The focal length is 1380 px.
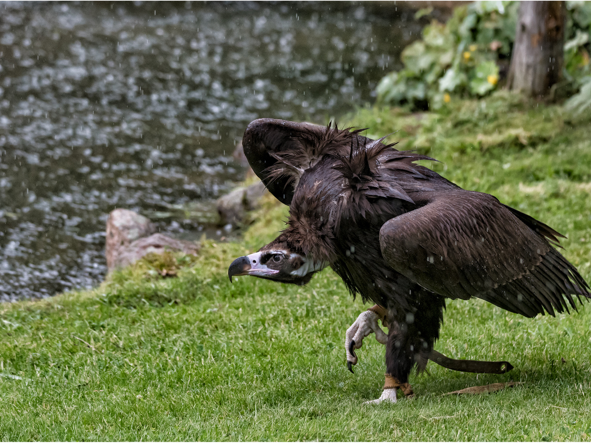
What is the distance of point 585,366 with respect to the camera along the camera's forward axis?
10.0 meters

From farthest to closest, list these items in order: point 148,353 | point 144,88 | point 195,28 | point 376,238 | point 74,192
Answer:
point 195,28
point 144,88
point 74,192
point 148,353
point 376,238

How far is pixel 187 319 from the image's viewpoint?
40.4 ft

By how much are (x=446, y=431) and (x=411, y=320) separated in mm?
1091

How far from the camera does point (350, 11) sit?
144 ft

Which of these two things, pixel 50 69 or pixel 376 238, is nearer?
pixel 376 238

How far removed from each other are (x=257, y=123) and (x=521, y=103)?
1188 centimetres

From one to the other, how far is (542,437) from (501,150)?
12028 mm

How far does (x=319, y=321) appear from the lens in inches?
476

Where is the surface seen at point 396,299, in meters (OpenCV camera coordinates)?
(0.65, 0.50, 8.82)

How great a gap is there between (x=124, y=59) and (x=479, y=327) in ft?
68.9

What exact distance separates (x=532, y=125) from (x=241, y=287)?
7.81 m

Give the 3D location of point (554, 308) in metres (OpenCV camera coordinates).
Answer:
(2.00, 0.68, 10.70)

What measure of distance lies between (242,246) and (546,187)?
3.89m

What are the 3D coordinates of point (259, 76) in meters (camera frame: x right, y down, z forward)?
(-0.82, -3.29, 31.32)

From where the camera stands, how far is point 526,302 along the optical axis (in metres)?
9.21

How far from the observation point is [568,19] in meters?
22.5

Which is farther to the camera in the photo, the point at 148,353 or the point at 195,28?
the point at 195,28

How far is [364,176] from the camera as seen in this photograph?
347 inches

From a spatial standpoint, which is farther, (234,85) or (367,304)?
(234,85)

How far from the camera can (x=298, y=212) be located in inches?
349

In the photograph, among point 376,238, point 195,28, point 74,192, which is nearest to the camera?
point 376,238

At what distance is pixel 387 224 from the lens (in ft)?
26.1
